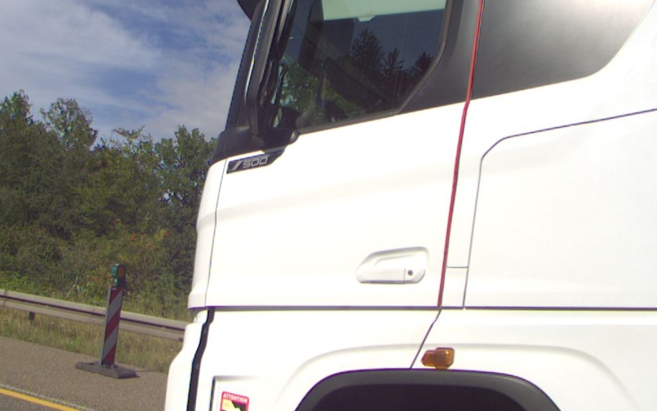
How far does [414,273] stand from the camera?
2911 millimetres

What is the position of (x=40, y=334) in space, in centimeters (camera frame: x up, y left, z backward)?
(-217, 507, -1143)

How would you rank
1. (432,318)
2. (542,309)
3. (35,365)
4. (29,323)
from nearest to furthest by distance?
(542,309), (432,318), (35,365), (29,323)

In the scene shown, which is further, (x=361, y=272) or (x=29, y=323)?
(x=29, y=323)

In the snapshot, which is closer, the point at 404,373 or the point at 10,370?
the point at 404,373

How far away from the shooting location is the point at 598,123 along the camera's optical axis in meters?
2.71

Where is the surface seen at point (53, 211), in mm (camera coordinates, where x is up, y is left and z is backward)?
(-385, 26796, -64580)

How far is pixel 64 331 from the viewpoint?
1212cm

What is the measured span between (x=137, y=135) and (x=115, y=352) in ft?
130

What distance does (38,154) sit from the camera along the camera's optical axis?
70699 mm

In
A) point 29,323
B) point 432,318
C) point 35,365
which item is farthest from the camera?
point 29,323

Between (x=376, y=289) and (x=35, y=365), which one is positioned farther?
(x=35, y=365)

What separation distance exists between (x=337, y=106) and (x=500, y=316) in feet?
3.59

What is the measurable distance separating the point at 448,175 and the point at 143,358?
28.6 ft

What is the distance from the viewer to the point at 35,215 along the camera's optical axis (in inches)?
2591

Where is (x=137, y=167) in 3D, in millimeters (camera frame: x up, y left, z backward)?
(2700, 13649, -48278)

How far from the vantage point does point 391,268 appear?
2.95 meters

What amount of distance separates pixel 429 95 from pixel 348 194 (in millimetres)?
509

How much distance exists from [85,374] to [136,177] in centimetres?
4068

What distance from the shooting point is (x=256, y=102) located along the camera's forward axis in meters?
3.27

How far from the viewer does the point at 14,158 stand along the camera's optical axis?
66737 mm

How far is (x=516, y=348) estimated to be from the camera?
8.80ft

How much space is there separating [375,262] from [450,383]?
1.89 ft
